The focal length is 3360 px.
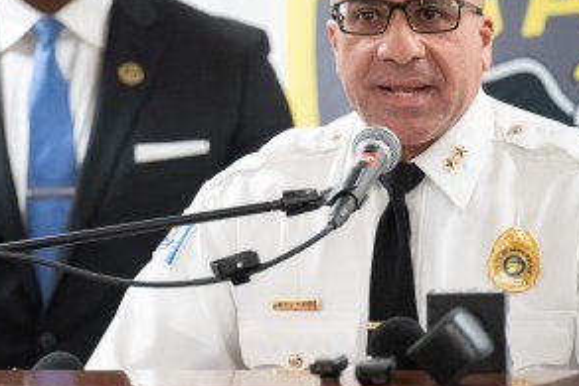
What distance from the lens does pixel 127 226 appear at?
4108 millimetres

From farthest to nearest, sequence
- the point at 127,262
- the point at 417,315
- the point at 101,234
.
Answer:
the point at 127,262, the point at 417,315, the point at 101,234

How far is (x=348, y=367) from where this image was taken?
169 inches

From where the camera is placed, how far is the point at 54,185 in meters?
7.34

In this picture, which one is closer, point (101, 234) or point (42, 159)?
point (101, 234)

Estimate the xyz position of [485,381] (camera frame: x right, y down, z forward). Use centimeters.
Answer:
(22, 21, 373)

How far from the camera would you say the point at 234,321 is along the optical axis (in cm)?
589

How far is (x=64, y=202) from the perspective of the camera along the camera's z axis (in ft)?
24.0

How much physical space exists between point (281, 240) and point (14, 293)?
4.47ft

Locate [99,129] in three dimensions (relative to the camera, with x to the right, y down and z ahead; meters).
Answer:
(-0.42, -0.14, 7.37)

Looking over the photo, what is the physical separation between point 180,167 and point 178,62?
30 cm

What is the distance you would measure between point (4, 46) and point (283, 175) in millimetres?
1468

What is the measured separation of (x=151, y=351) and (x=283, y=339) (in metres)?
0.24

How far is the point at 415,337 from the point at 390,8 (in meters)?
1.97

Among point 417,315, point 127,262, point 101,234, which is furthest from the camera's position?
point 127,262

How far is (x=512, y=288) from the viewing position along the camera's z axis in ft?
18.8

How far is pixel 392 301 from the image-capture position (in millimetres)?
5746

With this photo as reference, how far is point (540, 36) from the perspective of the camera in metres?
7.22

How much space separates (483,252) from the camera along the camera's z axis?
5.86 m

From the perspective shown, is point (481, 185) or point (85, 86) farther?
point (85, 86)

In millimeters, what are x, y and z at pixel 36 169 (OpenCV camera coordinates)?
(-555, -52, 7362)

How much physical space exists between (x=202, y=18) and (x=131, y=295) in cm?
174

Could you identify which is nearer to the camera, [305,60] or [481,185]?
[481,185]
